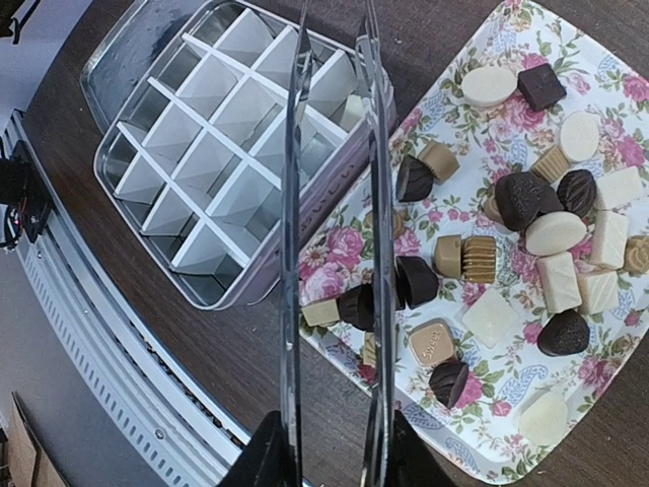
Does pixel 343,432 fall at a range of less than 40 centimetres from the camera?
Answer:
yep
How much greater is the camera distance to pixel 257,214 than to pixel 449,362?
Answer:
about 3.9 centimetres
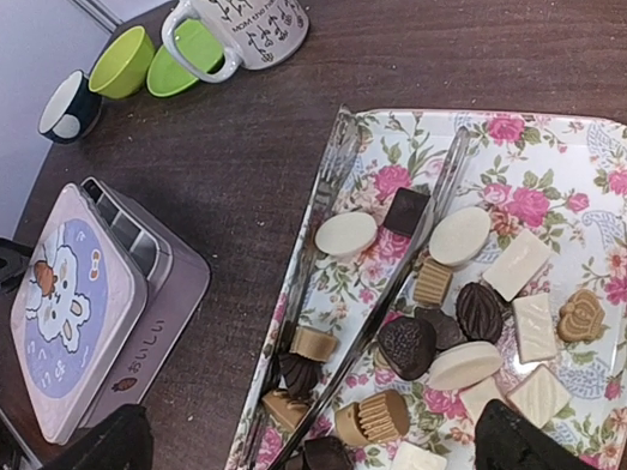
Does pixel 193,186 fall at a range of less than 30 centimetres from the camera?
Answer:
nope
